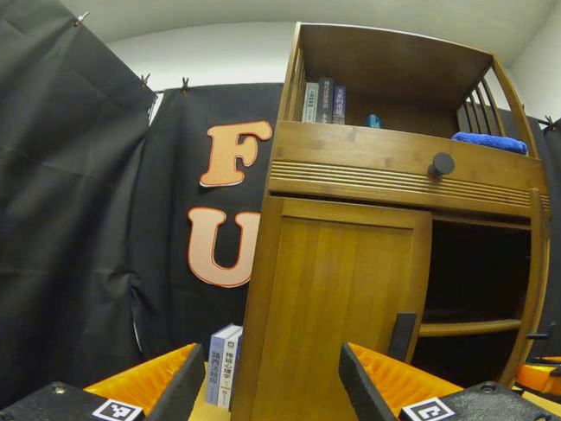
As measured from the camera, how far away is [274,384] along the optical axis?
359mm

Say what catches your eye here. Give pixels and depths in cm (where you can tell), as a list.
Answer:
- round knob (441,163): 35.2 cm
- wooden shoe cabinet (398,156): 39.7 cm
- shelf (472,326): 35.2 cm
- dark upright handle (402,335): 33.9 cm
- blue cloth (489,143)

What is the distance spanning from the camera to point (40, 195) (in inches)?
20.90

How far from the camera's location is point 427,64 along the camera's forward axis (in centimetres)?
60.1

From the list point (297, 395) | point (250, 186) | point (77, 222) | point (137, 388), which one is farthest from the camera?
point (250, 186)

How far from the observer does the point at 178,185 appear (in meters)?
1.02

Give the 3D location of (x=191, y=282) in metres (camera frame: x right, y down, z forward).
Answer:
(-0.333, 0.306, 0.969)

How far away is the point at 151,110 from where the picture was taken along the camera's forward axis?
3.444 feet

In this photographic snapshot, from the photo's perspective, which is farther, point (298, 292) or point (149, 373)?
point (298, 292)

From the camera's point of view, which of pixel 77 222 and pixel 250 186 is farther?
pixel 250 186

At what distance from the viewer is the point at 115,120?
84.0 cm

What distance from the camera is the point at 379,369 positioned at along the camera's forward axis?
0.11 meters

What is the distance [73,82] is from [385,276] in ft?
3.24

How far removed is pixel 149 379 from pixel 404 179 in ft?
1.33

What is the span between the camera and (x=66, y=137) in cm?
61.7

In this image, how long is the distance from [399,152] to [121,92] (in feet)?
3.24

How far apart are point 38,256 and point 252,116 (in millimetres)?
936

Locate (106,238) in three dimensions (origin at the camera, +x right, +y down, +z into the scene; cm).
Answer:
(-58.3, 10.5, 79.5)
